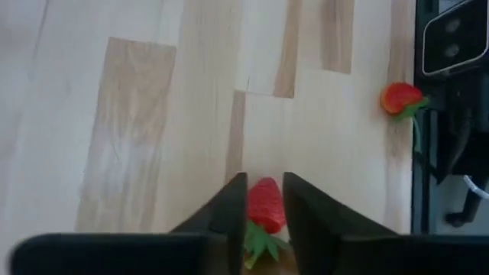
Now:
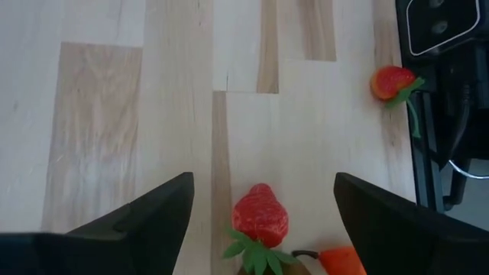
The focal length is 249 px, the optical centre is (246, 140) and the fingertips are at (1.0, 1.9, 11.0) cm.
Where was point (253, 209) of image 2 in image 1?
[259, 199]
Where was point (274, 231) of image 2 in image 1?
[275, 219]
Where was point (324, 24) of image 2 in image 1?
[343, 37]
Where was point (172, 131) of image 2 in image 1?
[195, 124]
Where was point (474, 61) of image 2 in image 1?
[480, 87]
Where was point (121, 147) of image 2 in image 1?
[150, 134]
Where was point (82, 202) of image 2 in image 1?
[114, 176]
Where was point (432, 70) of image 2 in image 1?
[443, 89]
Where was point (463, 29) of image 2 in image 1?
[472, 56]
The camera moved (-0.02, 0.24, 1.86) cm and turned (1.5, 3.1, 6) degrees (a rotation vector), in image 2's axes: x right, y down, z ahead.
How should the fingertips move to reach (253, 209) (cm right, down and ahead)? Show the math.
Match in image 1: (259, 199)
Lens distortion: small
Corrected for the turn = (259, 199) rotated by (-1.5, -3.1, -6) degrees = (252, 205)
Shift in y = 205 - 209 = -4 px, too small to triangulate
Depth ~ 12.6 cm
Right of the camera = (x - centre x) * depth / focal length = (253 - 246) * 12.6 / 249 = 0.4 cm
Down from the camera = (y - centre y) * depth / focal length = (209 - 140) * 12.6 / 249 = 3.5 cm
From the fingertips = (right, down, depth) - fingertips = (0.4, 3.5, 12.6) - (1.0, 1.9, 11.0) = (-0.6, 1.6, 1.6) cm
Between the fingers? no
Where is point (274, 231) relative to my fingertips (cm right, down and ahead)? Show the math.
Match in image 1: (275, 219)
Lens distortion: small
Corrected for the turn = (275, 219) rotated by (-1.5, -3.1, -6) degrees = (270, 223)
Shift in y = 223 - 231 = -8 px, too small to triangulate
Depth ~ 12.3 cm
Right of the camera = (x - centre x) * depth / focal length = (274 - 246) * 12.3 / 249 = 1.4 cm
Down from the camera = (y - centre y) * depth / focal length = (231 - 140) * 12.3 / 249 = 4.5 cm
From the fingertips = (right, down, depth) - fingertips = (1.4, 4.5, 12.3) - (1.0, 1.9, 11.0) = (0.4, 2.6, 1.3) cm
Between the fingers? no
